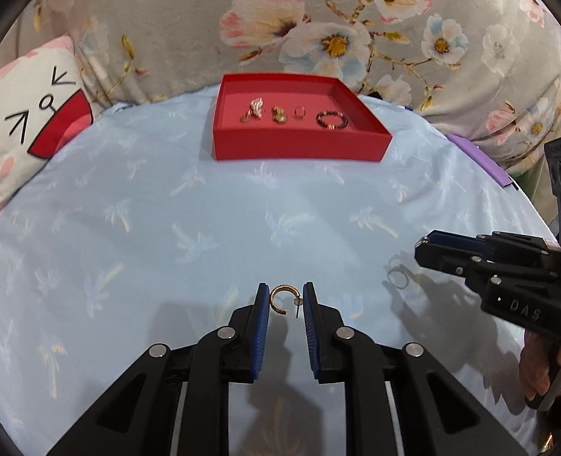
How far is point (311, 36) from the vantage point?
0.378 meters

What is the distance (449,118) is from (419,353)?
2.481 ft

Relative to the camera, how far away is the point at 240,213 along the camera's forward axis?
21.3cm

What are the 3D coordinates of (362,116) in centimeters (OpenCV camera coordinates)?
(14.1, -19.2, 34.2)

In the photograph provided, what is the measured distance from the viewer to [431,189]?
28.8 centimetres

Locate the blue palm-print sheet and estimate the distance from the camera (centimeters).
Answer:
[174,212], 20.6 centimeters

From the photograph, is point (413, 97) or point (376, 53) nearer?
point (376, 53)

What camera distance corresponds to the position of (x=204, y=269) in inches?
6.55

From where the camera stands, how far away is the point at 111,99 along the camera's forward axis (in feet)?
1.293

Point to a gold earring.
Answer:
(279, 299)

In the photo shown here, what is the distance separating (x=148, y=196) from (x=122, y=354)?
16.6cm

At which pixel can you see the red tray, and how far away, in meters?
(300, 145), 0.275 meters

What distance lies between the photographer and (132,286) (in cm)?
14.6

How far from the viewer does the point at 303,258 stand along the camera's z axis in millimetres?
183

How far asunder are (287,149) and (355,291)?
19.3cm

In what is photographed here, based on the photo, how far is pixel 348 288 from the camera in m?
0.167

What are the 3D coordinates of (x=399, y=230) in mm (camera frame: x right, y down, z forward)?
(126, 2, 219)

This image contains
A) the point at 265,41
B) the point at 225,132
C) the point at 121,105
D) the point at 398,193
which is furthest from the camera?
the point at 121,105

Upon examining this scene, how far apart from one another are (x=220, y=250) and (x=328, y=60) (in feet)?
1.697

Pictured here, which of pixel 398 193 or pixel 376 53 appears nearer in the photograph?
pixel 398 193
